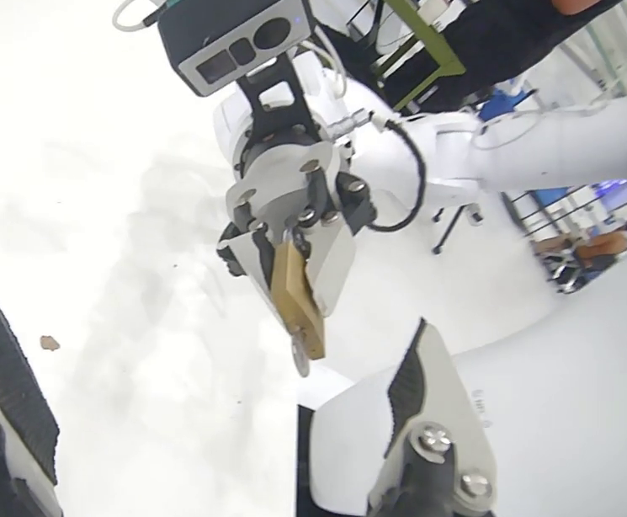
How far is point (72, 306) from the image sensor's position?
0.271m

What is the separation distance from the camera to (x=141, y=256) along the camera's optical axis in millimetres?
347

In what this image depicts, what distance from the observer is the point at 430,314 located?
2.719m

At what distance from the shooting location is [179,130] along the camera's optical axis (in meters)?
0.490

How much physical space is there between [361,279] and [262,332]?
1.835 meters

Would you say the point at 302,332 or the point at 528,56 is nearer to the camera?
the point at 302,332

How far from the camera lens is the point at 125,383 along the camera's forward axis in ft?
0.889

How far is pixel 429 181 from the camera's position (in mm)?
549

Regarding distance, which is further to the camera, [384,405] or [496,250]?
[496,250]

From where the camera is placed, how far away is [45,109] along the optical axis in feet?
1.143

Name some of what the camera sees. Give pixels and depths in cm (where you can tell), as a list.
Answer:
- brass lock (298,297): 16.8 cm
- key (301,360)

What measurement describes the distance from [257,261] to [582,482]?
353 millimetres

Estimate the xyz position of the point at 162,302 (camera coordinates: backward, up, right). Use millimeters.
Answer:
(-338, -38, -132)

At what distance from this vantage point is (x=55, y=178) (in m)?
0.317

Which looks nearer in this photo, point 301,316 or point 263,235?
point 301,316

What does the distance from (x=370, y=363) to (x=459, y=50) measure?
1398mm

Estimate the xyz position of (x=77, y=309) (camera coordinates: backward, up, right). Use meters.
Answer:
(-0.272, -0.036, -0.175)

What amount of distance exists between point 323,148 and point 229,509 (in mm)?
266
